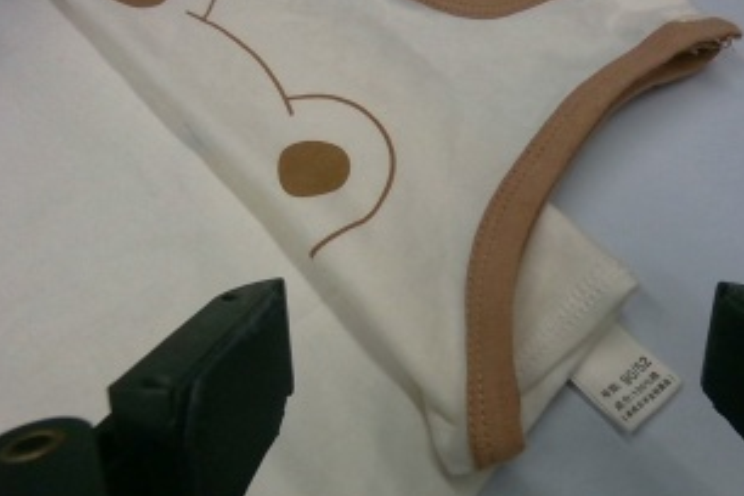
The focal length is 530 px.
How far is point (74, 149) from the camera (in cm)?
17.5
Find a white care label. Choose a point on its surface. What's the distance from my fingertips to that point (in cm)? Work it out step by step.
Where the fingertips would meet: pixel (495, 317), depth ≈ 11.2 cm
White care label: pixel (628, 390), depth ≈ 13.0 cm
Forward = object depth - fingertip depth = 13.0 - 11.2 = 1.8 cm
Right of the fingertips ≈ 3.5 cm
Down from the fingertips ≈ 1.9 cm
Straight-line distance = √(forward² + right² + down²) = √(1.8² + 3.5² + 1.9²) = 4.4 cm
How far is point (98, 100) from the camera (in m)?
0.183
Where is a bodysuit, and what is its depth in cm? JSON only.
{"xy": [341, 168], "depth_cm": 16.3}
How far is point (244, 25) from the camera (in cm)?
19.3
